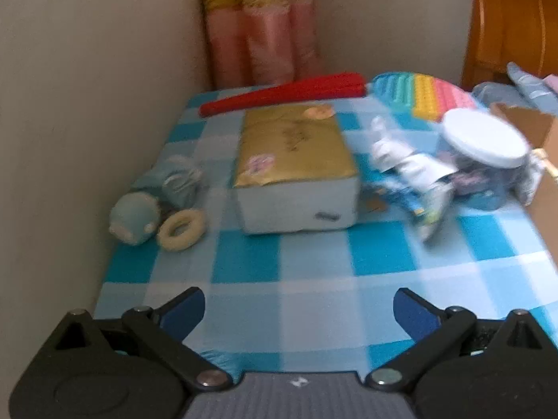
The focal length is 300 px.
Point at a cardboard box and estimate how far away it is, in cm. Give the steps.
Pixel: (297, 180)
Endpoints: (235, 171), (355, 164)
Size in pixels = √((355 − 235)² + (171 − 164)²) = 120 px
True size ≈ 9.6 cm
Depth = focal length × true size ÷ size in pixels = 300 × 9.6 ÷ 120 = 24.0 cm
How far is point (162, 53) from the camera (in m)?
0.366
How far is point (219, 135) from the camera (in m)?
0.396
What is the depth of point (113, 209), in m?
0.234
